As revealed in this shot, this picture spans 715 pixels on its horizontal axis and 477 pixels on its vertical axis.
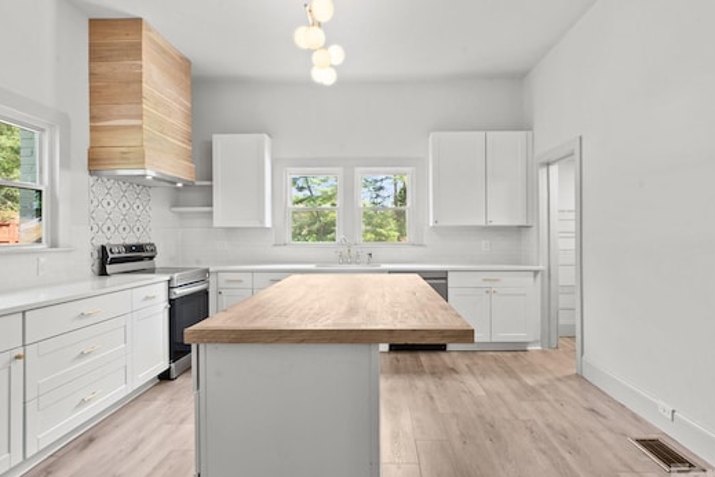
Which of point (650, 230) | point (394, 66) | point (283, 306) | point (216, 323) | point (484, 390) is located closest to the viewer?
point (216, 323)

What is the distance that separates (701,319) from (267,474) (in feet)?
7.69

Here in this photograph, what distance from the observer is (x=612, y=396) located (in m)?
3.18

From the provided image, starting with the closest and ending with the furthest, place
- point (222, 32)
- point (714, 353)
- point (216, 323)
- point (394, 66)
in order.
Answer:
point (216, 323)
point (714, 353)
point (222, 32)
point (394, 66)

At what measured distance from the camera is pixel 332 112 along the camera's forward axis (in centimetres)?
526

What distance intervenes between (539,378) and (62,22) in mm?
4668

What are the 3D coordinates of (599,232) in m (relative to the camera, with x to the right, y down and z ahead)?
(1.89, -0.05, 3.39)

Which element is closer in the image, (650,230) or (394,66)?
(650,230)

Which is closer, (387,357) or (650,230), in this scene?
(650,230)

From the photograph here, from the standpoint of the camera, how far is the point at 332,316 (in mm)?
1613

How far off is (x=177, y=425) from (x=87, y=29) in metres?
3.20

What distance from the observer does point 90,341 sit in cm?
277

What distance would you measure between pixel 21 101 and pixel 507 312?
4387 mm

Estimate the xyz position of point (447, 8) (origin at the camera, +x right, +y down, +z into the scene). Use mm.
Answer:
(716, -1823, 3557)

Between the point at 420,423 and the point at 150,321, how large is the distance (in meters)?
2.21

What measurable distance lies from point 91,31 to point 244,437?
3.75 m

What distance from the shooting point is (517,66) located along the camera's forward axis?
188 inches

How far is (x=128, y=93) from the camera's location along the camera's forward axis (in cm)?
374

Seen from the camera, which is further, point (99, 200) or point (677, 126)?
point (99, 200)

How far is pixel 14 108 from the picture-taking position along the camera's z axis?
2.95 meters

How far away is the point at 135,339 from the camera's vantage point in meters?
3.28

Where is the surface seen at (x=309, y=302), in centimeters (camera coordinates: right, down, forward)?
(-21, 29, 196)

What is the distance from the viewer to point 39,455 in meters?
2.39
